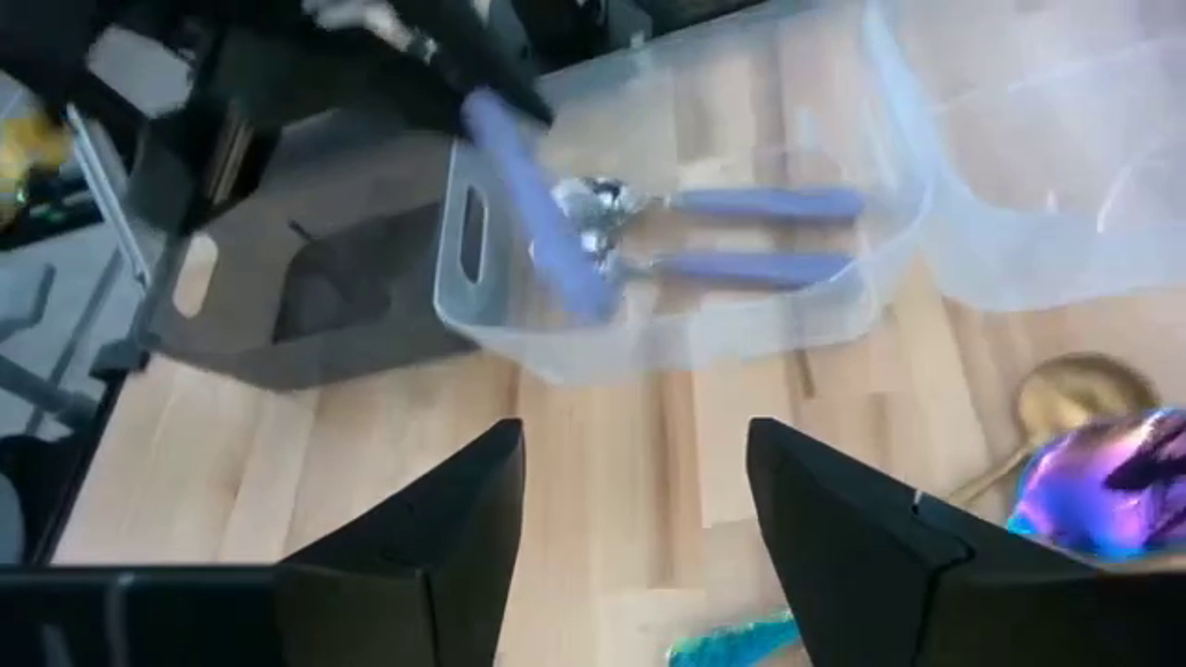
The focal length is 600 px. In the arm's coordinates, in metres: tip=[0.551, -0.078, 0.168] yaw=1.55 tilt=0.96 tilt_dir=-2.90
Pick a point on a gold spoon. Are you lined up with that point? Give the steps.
Gold spoon: at (1085, 388)
Going straight down, the gripper lands at: (756, 582)
Error right in the picture ≈ 0.127 m
Error up in the picture ≈ 0.056 m
Picture right, in the arm's axes = (cos(yaw), sin(yaw)) = (cos(1.55), sin(1.55)) = (0.021, 1.000)
Picture up, in the arm's axes = (-sin(yaw), cos(yaw)) = (-1.000, 0.021)
Move = error right × picture right + error up × picture up = 0.127 × (0.021, 1.000) + 0.056 × (-1.000, 0.021) = (-0.053, 0.128) m
New position = tip + move = (0.551, -0.078) + (-0.053, 0.128) = (0.498, 0.050) m
Length of the move = √((-0.053)² + 0.128²) = 0.139 m
Lined up (within 0.02 m)? 0.139 ≥ 0.02, so no
